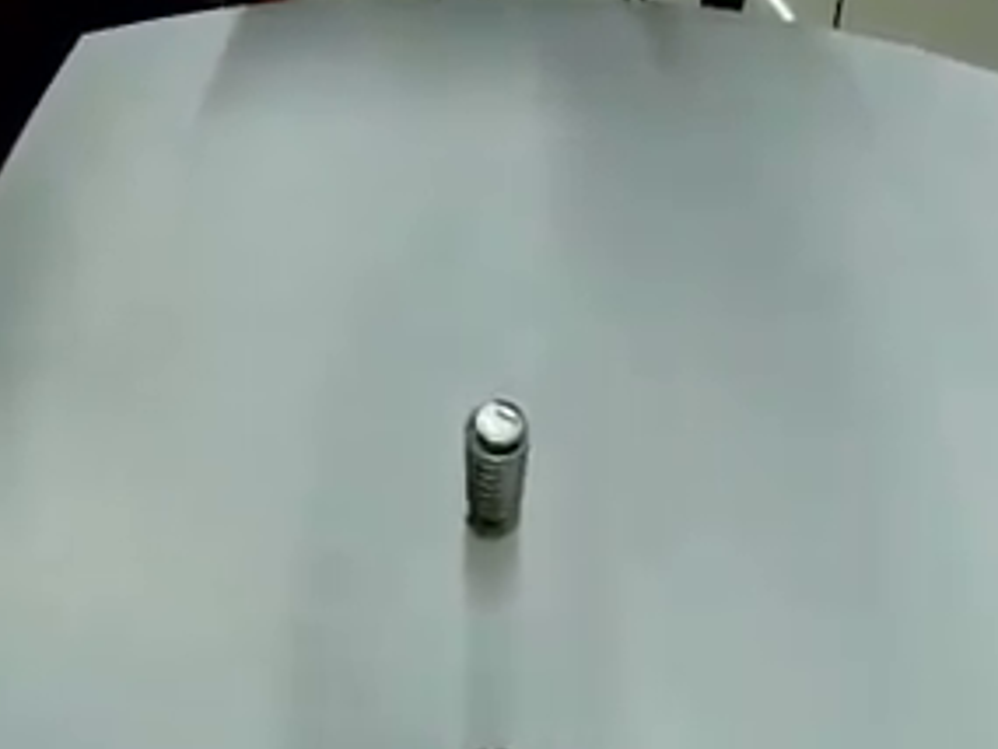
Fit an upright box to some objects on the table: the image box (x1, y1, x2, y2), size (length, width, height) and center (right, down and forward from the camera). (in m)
- silver metal cylinder: [466, 399, 529, 536]; [0.013, 0.012, 0.058]; [-0.001, 0.028, 0.196] m

